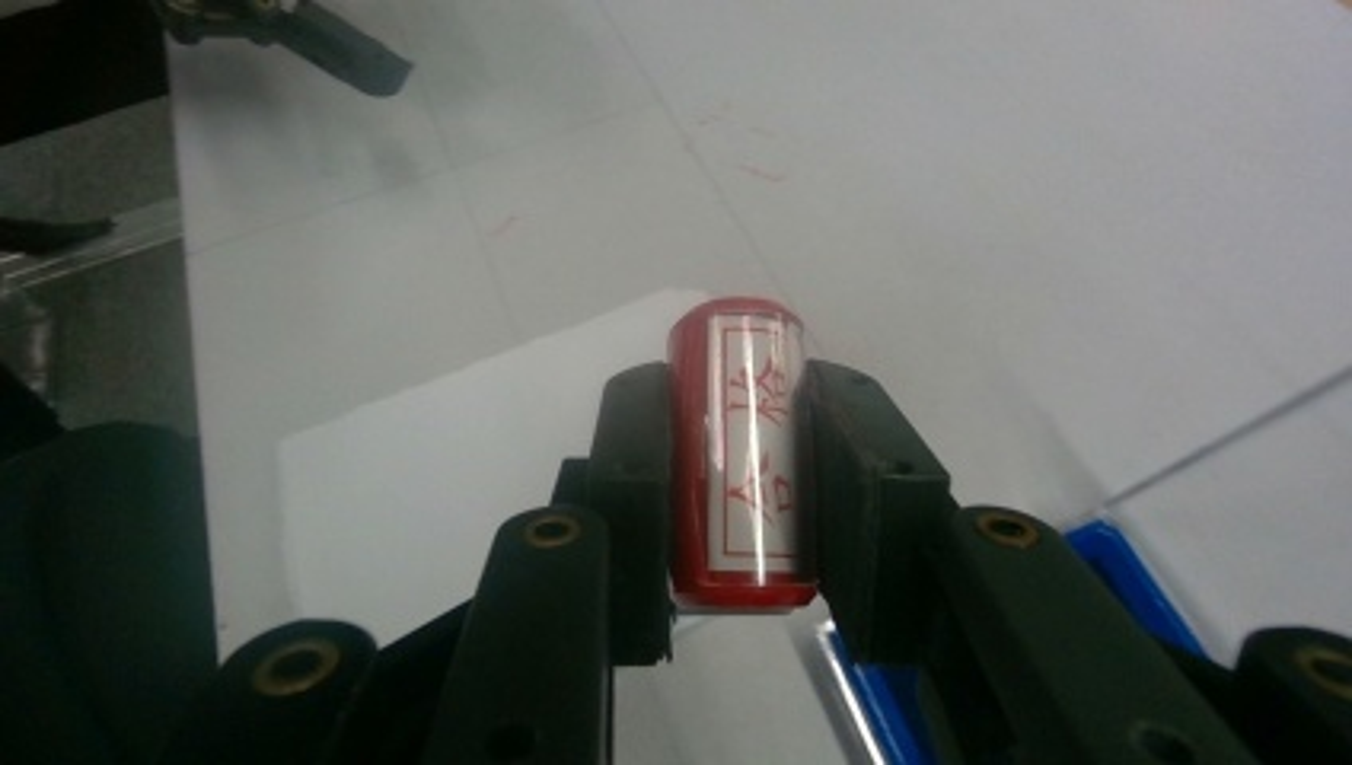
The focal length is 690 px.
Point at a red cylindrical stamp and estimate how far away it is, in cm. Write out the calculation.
Location: (734, 352)
Opposite edges: (730, 301), (745, 610)
Size in the image = sqrt((745 - 730)^2 + (610 - 301)^2) = 309 px
Actual size: about 4.2 cm
Distance = focal length * actual size / size in the image = 690 * 4.2 / 309 = 9.4 cm
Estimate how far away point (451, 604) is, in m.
0.192
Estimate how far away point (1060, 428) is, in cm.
21.2
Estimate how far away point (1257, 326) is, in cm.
22.7
